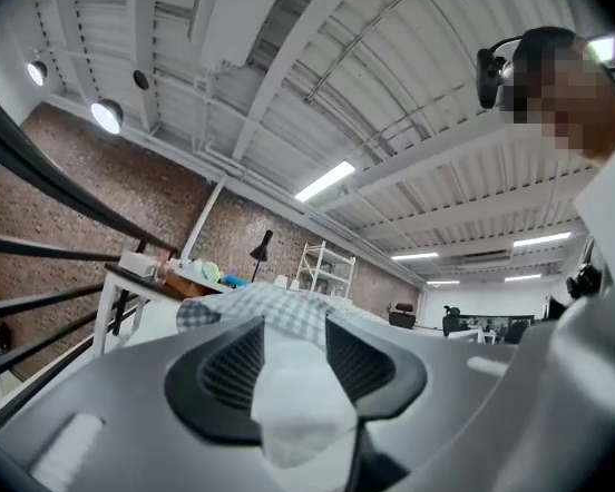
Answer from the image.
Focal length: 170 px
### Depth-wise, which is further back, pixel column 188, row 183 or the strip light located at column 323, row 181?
Pixel column 188, row 183 is the more distant one.

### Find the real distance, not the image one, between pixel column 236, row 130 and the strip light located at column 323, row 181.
Roughly 166 cm.

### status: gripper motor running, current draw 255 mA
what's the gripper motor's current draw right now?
the gripper motor is drawing 255 mA.

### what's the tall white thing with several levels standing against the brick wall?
it looks like a white shelving unit.

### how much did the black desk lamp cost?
i can't tell what the lamp cost from a photo.

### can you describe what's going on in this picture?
it's a low, wide-angle view of a big room with a white beamed ceiling and a brick wall, with a grey and black gripper in the foreground holding something whitish. there's a checked cloth just beyond it, with a cluttered table, a lamp and a white shelf further back. a person with a blurred face and something black on their head is at the upper right.

